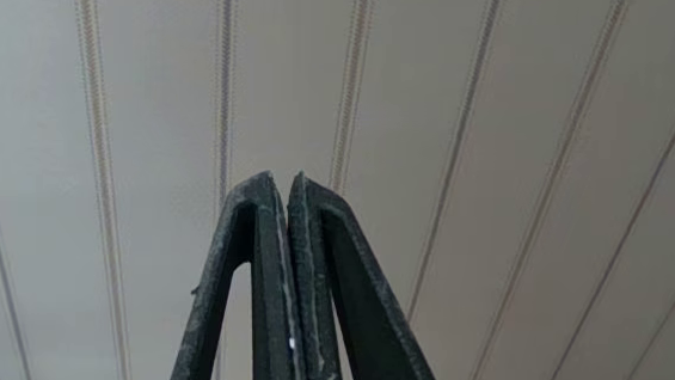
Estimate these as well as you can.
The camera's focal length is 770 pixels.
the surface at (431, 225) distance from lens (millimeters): 971
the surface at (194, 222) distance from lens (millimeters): 885
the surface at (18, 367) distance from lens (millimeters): 983
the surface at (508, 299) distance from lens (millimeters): 1101
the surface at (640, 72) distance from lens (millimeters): 881
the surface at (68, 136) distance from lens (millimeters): 769
